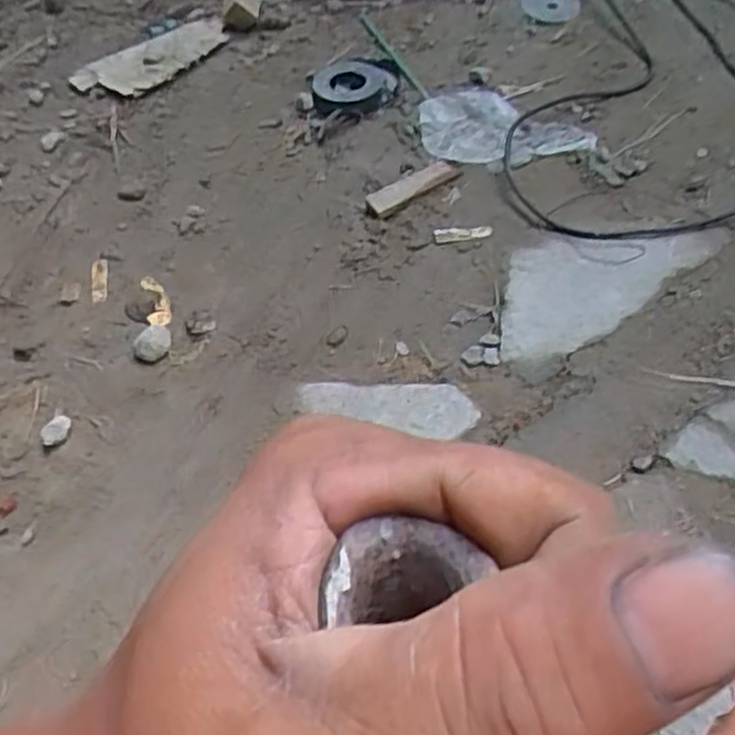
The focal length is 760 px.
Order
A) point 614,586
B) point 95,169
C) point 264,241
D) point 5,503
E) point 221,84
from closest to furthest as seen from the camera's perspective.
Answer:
point 614,586, point 5,503, point 264,241, point 95,169, point 221,84

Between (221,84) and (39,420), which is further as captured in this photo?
(221,84)

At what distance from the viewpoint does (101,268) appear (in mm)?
760

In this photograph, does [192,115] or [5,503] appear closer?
[5,503]

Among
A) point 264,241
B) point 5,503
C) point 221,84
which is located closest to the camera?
point 5,503

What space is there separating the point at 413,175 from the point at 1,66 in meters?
0.603

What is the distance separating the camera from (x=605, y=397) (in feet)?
2.040

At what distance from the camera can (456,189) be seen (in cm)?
81.1

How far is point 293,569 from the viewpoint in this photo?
110 millimetres

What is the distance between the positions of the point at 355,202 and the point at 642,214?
0.294 meters

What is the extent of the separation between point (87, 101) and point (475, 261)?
54.7 cm

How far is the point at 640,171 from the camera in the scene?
82.4 centimetres

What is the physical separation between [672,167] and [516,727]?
84.8 cm

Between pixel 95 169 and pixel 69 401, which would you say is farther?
pixel 95 169

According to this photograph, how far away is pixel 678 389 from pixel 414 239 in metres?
0.293

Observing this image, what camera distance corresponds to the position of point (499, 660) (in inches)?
3.28

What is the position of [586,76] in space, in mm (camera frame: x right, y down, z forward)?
(273, -363, 953)

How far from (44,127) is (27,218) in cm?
16.0

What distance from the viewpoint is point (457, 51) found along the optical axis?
986mm

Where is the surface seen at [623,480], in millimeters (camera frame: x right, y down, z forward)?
(188, 83, 561)

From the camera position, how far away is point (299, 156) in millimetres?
870

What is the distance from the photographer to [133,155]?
885mm

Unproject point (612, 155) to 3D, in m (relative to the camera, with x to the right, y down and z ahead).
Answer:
(0.269, -0.233, 0.839)
